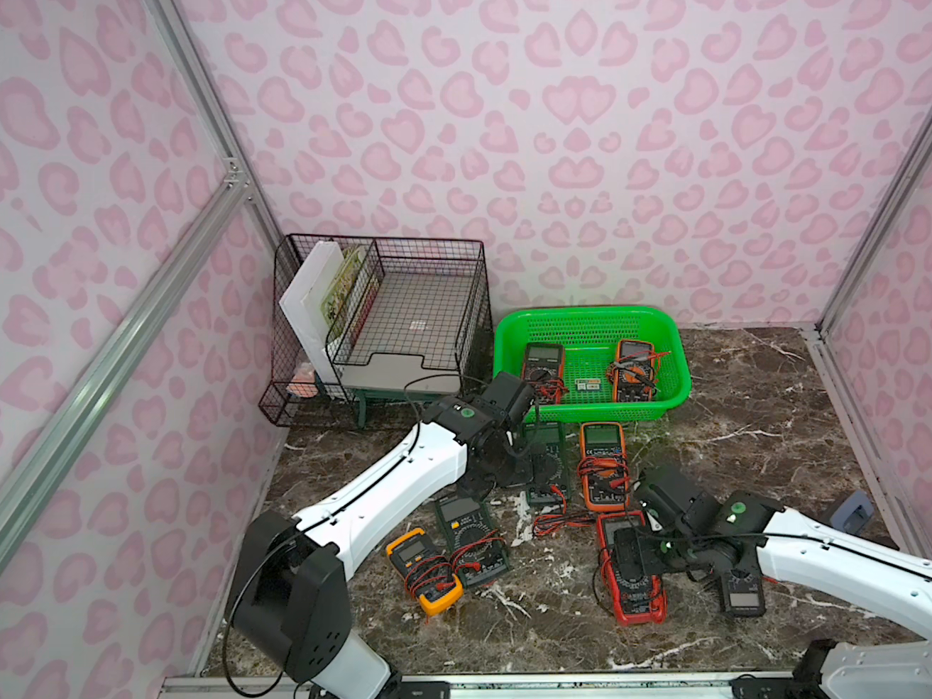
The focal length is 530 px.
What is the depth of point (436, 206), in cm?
103.6
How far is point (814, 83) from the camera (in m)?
0.866
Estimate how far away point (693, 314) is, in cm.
125.3
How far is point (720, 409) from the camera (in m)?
1.091
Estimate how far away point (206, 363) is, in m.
0.892
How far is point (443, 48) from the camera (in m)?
0.833
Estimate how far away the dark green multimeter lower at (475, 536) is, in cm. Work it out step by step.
Edges: (448, 544), (502, 529)
True size: about 9.2 cm
Apparent size = sqrt((502 - 448)^2 + (544 - 529)^2) = 56 px
Depth = focal length * true size / apparent size = 530 * 9.2 / 56 = 87.1 cm
